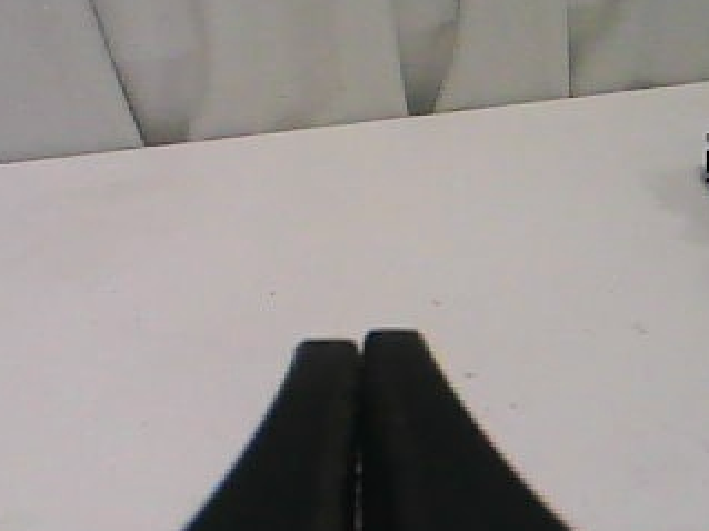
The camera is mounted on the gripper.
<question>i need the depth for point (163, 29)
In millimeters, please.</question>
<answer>638 millimeters.</answer>
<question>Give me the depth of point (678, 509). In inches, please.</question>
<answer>15.2 inches.</answer>
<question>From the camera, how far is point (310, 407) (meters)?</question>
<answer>0.102 meters.</answer>
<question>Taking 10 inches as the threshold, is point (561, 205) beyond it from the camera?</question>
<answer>Yes.</answer>
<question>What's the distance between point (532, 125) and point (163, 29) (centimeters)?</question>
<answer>23.1 centimeters.</answer>
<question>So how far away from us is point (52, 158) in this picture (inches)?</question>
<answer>26.7 inches.</answer>
